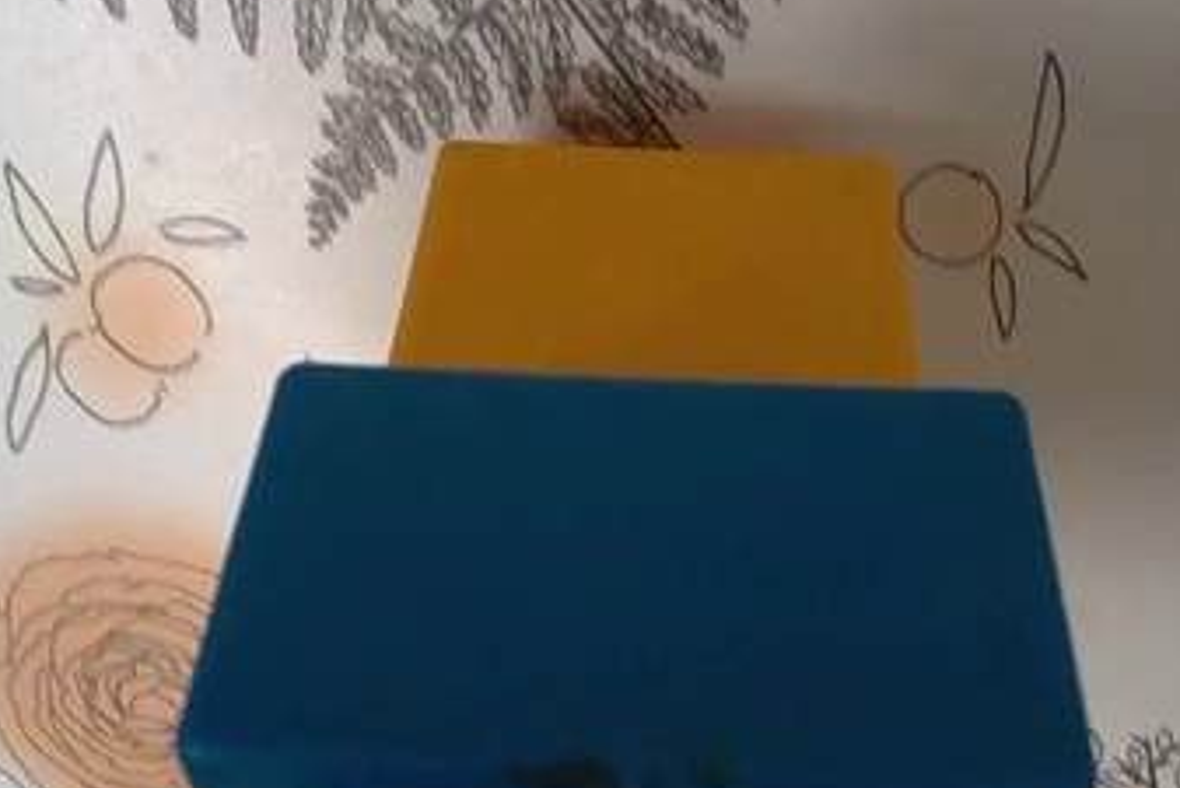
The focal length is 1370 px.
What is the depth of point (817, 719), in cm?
5.3
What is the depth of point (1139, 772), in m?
0.132
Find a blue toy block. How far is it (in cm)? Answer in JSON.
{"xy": [635, 747], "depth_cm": 5.3}
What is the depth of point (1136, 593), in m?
0.123
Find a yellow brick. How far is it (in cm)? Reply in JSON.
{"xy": [565, 257], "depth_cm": 8.6}
